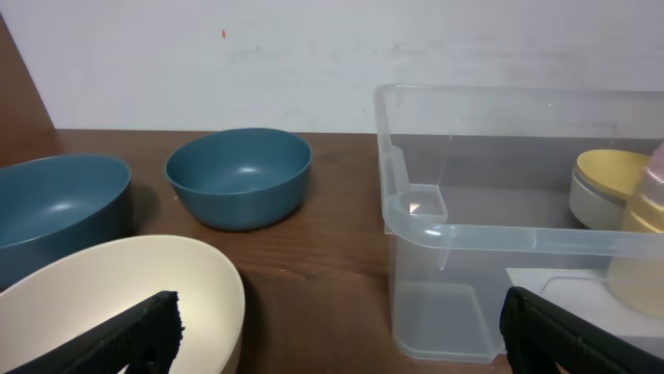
(1) Gripper needs to go left or right to reach the blue bowl @ column 239, row 170?
Solution: left
(2) 20 centimetres forward along the gripper axis — would that still leave it short of the blue bowl @ column 239, row 170?
Solution: yep
